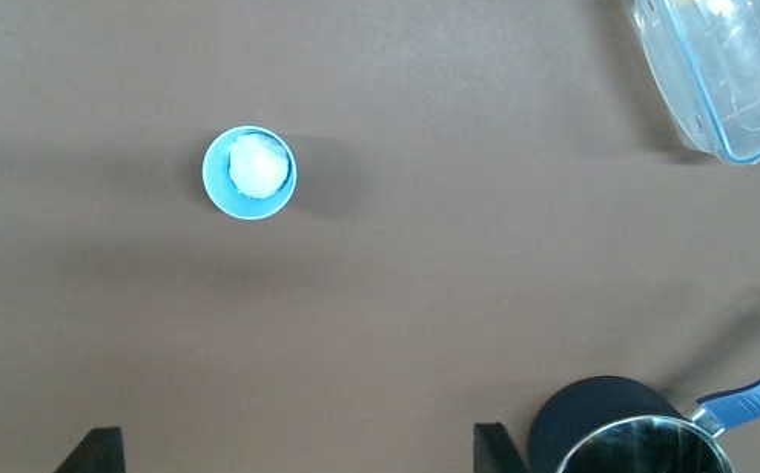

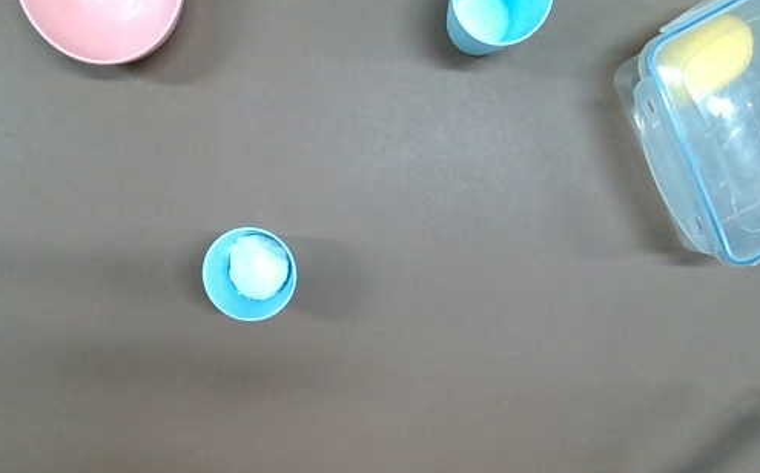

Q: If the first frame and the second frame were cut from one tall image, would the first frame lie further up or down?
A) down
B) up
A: A)
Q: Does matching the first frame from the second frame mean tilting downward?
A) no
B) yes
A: B)
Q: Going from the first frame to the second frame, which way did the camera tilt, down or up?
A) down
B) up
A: B)
